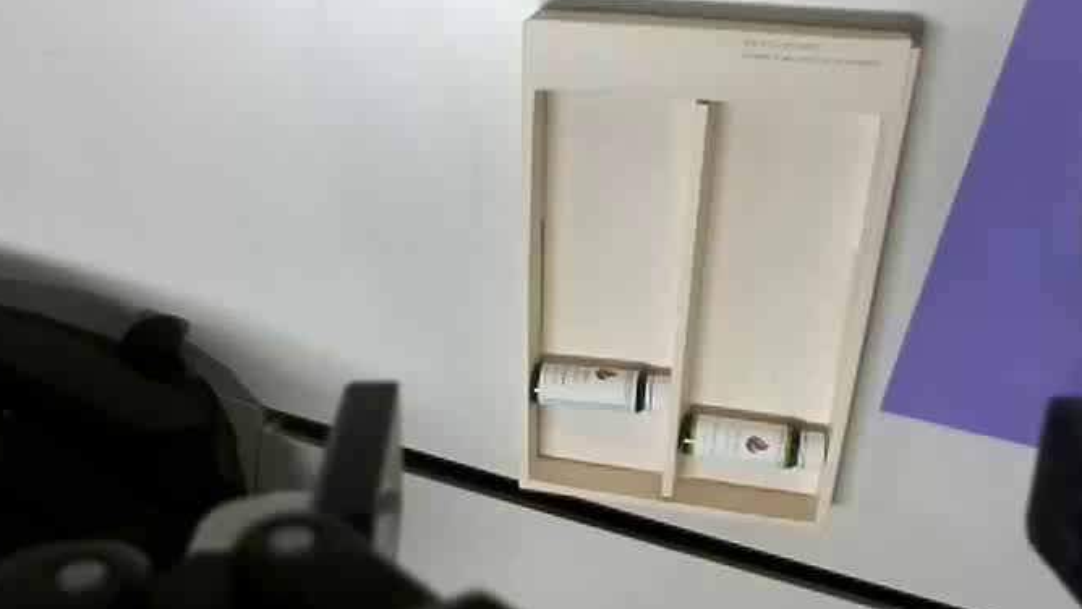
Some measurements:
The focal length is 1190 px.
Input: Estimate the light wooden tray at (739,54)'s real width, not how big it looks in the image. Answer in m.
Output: Approximately 0.188 metres.
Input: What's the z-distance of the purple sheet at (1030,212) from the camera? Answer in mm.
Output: Roughly 594 millimetres.
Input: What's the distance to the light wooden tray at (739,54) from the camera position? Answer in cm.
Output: I'd estimate 56.5 centimetres.
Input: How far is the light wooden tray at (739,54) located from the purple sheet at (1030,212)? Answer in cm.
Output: Just about 17.1 centimetres.
